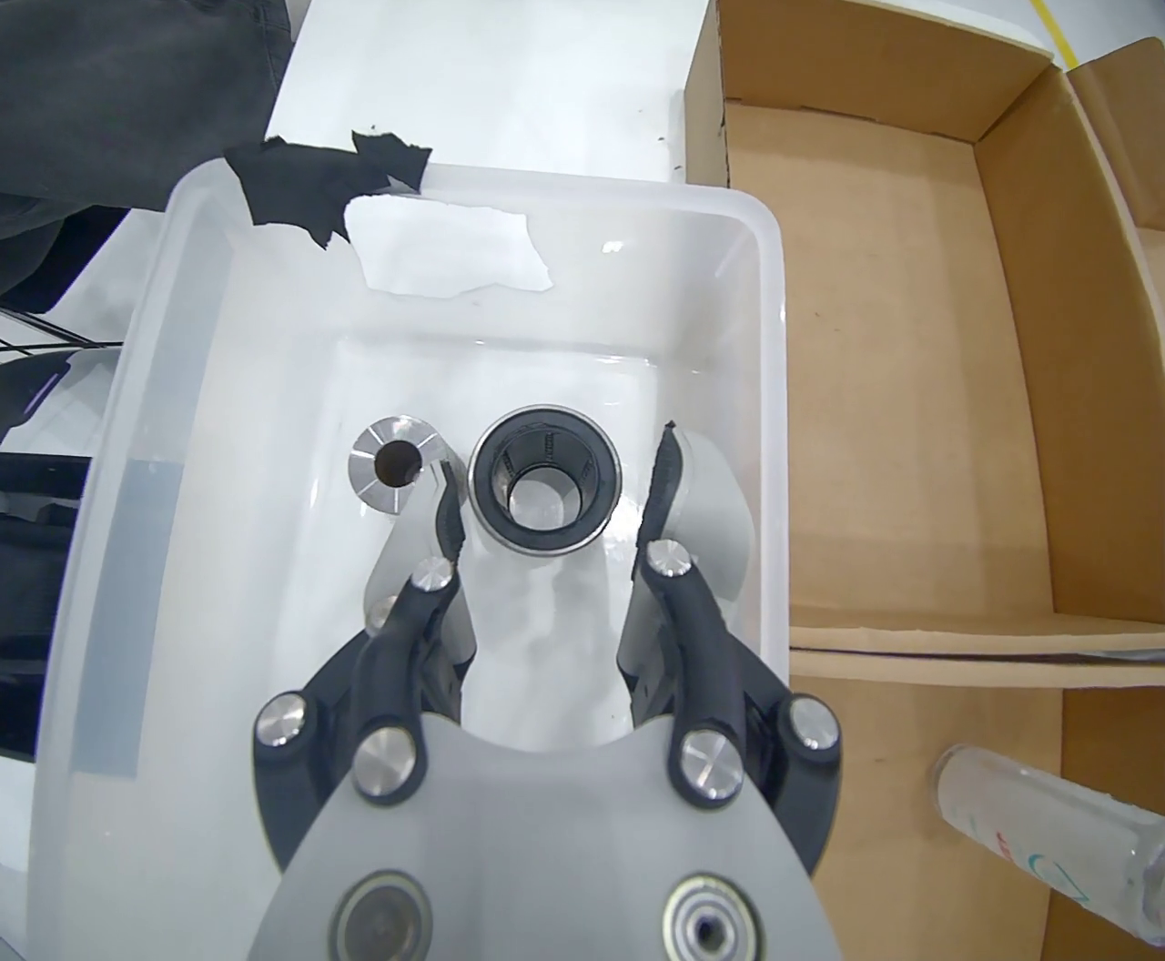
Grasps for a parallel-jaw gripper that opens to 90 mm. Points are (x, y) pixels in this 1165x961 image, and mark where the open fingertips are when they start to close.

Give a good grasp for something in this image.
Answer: [[452, 501], [636, 479]]

